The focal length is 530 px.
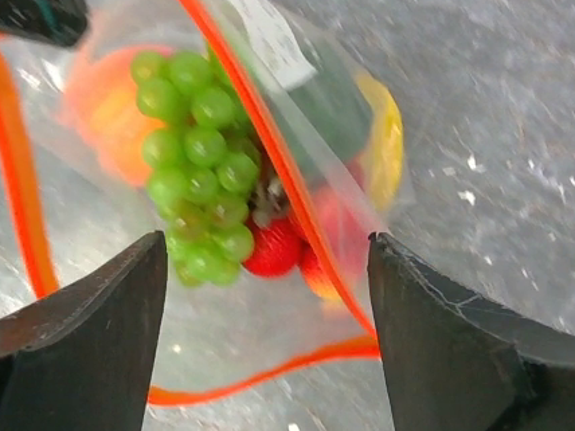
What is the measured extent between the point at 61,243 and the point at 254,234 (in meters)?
0.191

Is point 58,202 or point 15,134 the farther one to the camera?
point 58,202

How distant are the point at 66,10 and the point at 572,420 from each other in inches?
6.22

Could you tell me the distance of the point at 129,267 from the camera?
0.113 meters

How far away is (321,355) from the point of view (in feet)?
1.214

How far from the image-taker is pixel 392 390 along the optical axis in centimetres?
12.3

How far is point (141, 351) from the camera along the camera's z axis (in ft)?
0.394

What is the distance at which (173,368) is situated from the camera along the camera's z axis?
0.370 meters

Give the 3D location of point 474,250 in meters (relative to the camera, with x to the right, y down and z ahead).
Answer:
(0.132, 0.024, 0.374)

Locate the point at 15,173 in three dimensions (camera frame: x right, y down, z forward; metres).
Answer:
(-0.095, -0.014, 0.178)

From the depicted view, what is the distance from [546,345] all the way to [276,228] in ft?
0.626

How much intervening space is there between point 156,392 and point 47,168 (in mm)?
180

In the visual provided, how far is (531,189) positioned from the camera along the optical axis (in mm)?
377

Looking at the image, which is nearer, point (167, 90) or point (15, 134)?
point (15, 134)

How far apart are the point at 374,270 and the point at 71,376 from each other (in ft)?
0.281

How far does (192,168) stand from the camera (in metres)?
0.234

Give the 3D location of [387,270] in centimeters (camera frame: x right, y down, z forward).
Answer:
(2.4, 1.3, 12.6)

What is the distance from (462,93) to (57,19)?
30.5cm

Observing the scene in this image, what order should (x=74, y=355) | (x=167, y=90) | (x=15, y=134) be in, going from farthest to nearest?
(x=167, y=90)
(x=15, y=134)
(x=74, y=355)

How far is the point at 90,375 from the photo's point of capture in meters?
0.087

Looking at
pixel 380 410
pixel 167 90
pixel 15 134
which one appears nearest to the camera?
pixel 15 134

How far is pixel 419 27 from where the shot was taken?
1.267ft
